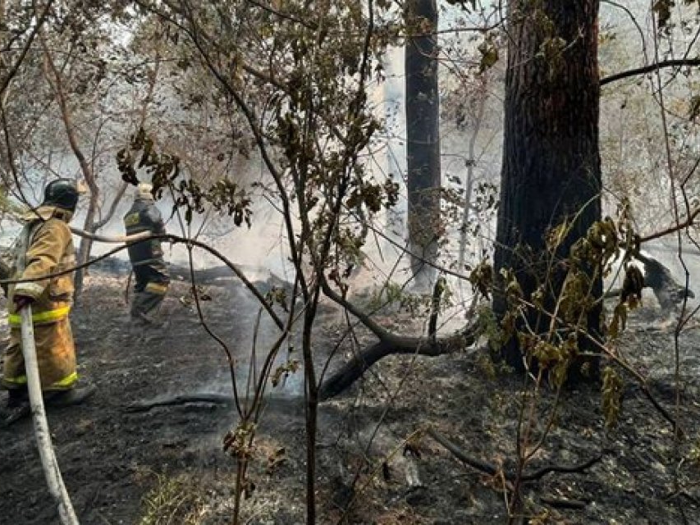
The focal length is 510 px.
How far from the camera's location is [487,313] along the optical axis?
316 centimetres

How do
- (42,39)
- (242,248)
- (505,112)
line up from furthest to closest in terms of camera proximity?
(242,248) > (505,112) > (42,39)

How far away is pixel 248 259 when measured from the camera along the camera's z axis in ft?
54.6

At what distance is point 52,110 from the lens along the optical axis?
7777mm

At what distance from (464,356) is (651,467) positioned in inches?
71.8

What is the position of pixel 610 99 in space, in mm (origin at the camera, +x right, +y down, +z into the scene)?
(6394, -3994, 12434)

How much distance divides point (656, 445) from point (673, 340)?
2.19 m

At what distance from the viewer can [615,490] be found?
121 inches

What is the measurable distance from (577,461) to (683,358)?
2.36 meters

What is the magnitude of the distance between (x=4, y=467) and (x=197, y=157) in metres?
5.29

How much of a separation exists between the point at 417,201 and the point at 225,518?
15.0ft

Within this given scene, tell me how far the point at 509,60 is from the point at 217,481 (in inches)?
147

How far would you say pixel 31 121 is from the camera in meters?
6.79

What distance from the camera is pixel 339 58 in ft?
9.28

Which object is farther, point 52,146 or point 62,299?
point 52,146

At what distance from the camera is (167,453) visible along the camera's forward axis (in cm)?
344

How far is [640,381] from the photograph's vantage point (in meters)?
1.69

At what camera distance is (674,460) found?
84.7 inches

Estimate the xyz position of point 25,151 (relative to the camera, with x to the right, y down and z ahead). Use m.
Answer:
(-4.45, -1.52, 7.02)

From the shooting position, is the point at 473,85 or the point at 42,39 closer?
the point at 42,39

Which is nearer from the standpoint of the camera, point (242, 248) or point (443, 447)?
point (443, 447)

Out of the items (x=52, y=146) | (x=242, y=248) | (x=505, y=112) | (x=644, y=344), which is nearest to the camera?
(x=505, y=112)

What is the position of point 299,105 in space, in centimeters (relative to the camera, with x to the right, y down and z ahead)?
(-19, -60, 195)
